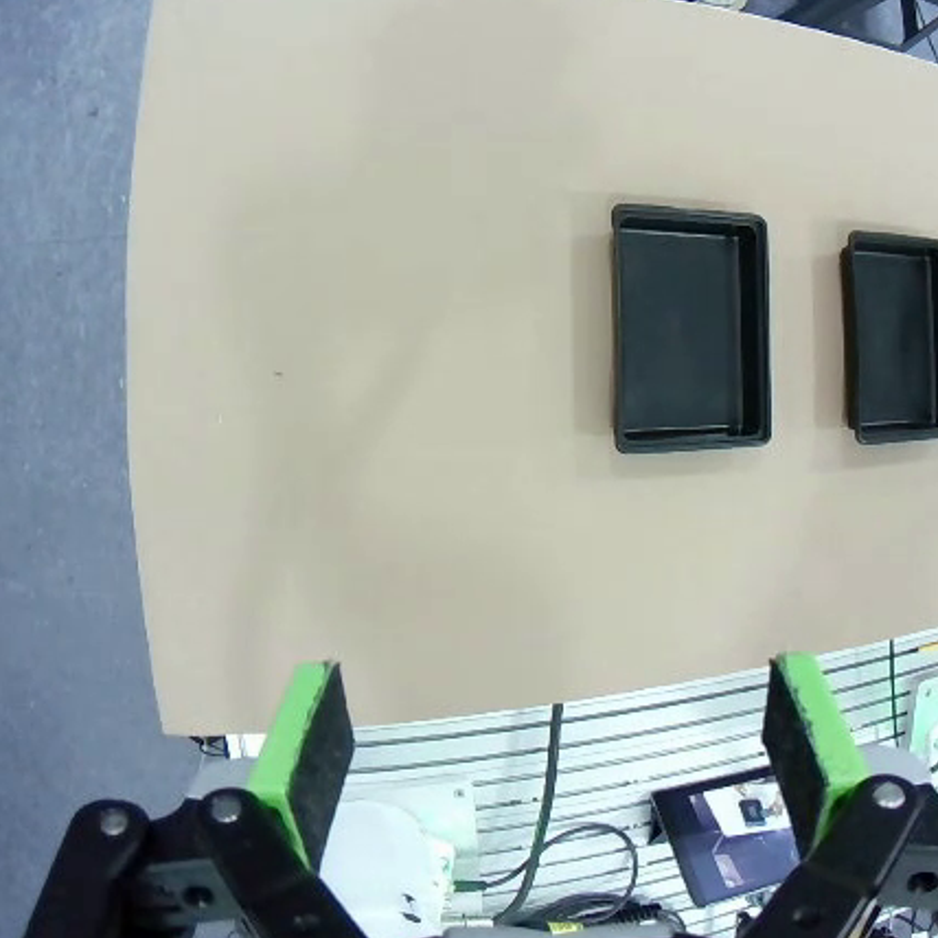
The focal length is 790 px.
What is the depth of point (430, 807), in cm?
73.3
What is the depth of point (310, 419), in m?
0.552
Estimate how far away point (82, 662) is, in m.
1.294
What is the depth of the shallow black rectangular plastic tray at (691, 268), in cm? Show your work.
Actual size ≈ 12.8 cm
Edge pixels: (615, 330), (767, 328)
Apparent size = √((767 − 615)² + (330 − 328)²) = 152 px
Distance = focal length × actual size / apparent size = 790 × 12.8 / 152 = 66.5 cm
